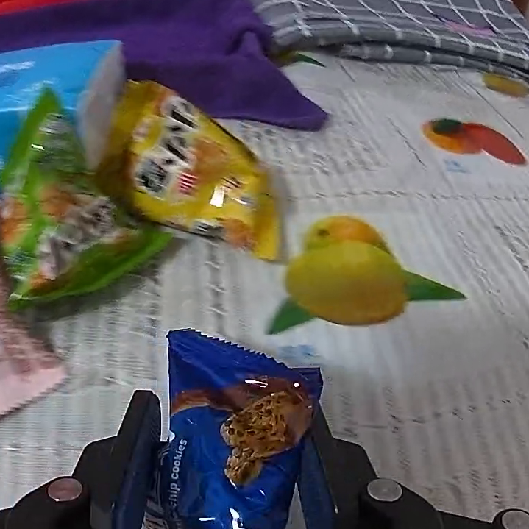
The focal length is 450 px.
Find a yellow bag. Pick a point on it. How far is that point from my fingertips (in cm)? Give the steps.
Where the fingertips would meet: at (230, 413), depth ≈ 12.9 cm
Yellow bag: at (194, 171), depth ≈ 17.5 cm
Forward = object depth − fingertip depth = 17.5 − 12.9 = 4.6 cm
Right of the fingertips ≈ -1.4 cm
Down from the fingertips ≈ -8.3 cm
Straight-line distance = √(forward² + right² + down²) = √(4.6² + (-1.4)² + (-8.3)²) = 9.6 cm
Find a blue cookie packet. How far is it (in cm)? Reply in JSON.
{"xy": [235, 455], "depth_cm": 9.6}
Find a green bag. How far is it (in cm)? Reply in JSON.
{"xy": [62, 215], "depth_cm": 15.7}
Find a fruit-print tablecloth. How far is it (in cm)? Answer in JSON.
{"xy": [474, 318], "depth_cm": 16.8}
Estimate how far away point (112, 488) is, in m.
0.076
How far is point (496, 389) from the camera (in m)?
0.146
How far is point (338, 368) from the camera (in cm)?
15.4
